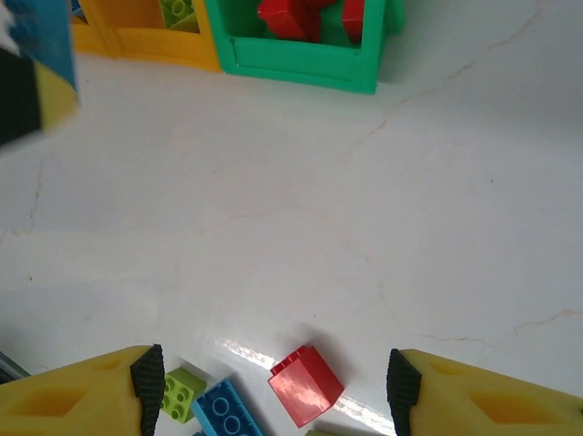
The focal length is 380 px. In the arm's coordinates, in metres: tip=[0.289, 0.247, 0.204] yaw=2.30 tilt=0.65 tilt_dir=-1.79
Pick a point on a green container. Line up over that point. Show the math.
Green container: at (334, 63)
Where the gripper would land: (384, 289)
Error right in the picture ≈ -0.025 m
Error up in the picture ≈ 0.149 m
Picture right, in the arm's axes = (cos(yaw), sin(yaw)) = (cos(2.30), sin(2.30)) = (-0.666, 0.746)
Picture up, in the arm's axes = (-sin(yaw), cos(yaw)) = (-0.746, -0.666)
Move = error right · picture right + error up · picture up = -0.025 · (-0.666, 0.746) + 0.149 · (-0.746, -0.666) = (-0.095, -0.118) m
Target = tip + move = (0.289, 0.247) + (-0.095, -0.118) = (0.194, 0.129) m
Length of the move = √((-0.095)² + (-0.118)²) = 0.151 m
Lined up before the move (within 0.02 m)? 0.151 ≥ 0.02, so no
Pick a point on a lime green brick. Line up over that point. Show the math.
Lime green brick: at (182, 386)
Where the gripper would land: (384, 289)
Error right in the picture ≈ -0.160 m
Error up in the picture ≈ -0.086 m
Picture right, in the arm's axes = (cos(yaw), sin(yaw)) = (cos(2.30), sin(2.30)) = (-0.666, 0.746)
Picture up, in the arm's axes = (-sin(yaw), cos(yaw)) = (-0.746, -0.666)
Move = error right · picture right + error up · picture up = -0.160 · (-0.666, 0.746) + (-0.086) · (-0.746, -0.666) = (0.171, -0.062) m
Target = tip + move = (0.289, 0.247) + (0.171, -0.062) = (0.460, 0.185) m
Length of the move = √(0.171² + (-0.062)²) = 0.182 m
Lined up before the move (within 0.02 m)? 0.182 ≥ 0.02, so no
